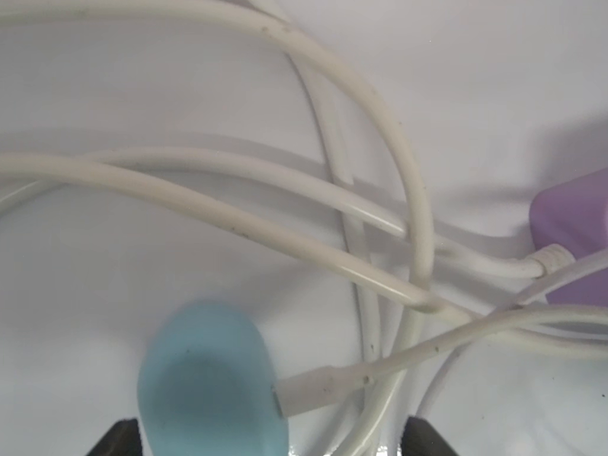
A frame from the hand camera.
**Question:** the pale blue oval headset case at column 215, row 413 less than 5 cm from the end effector fingertips
**Answer:** yes

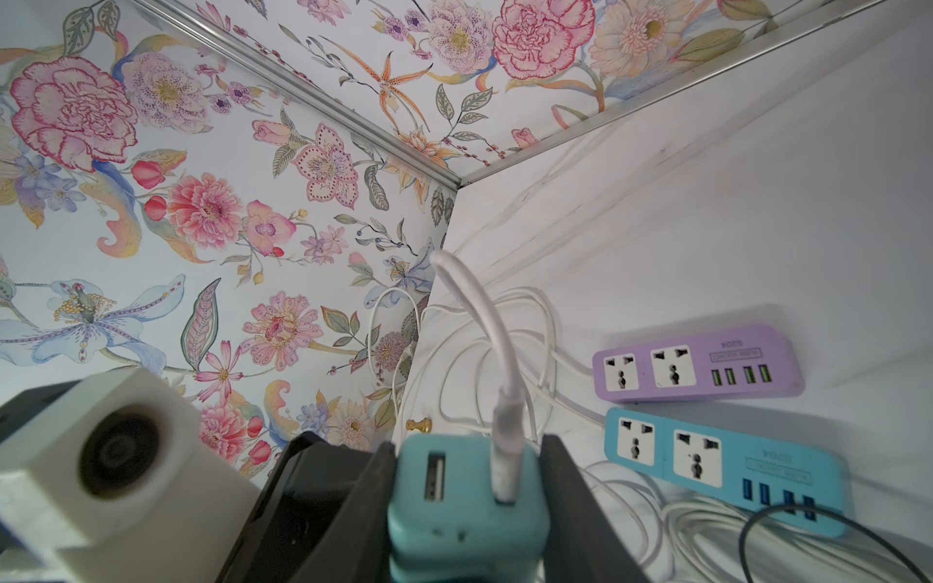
**Question:** the purple power strip at column 697, row 364 less than 13 cm from the end effector fingertips
**Answer:** no

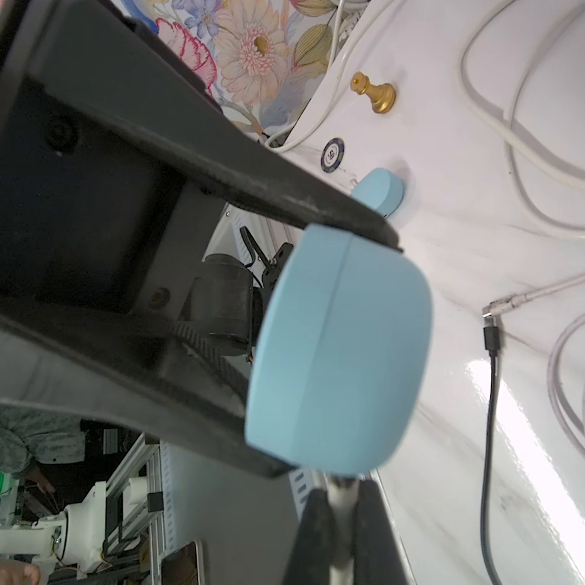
**Question:** the blue headset case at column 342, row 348 less than 3 cm from the end effector fingertips
**Answer:** no

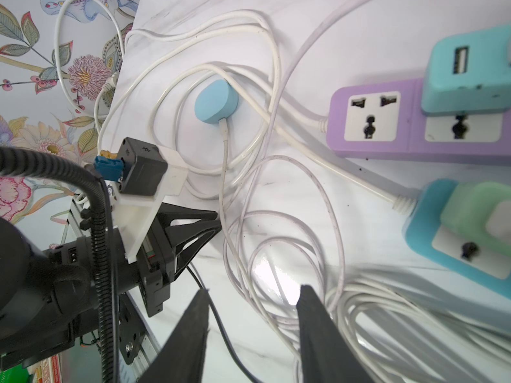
**Question:** the teal strip at column 479, row 257 less than 7 cm from the end effector fingertips
**Answer:** no

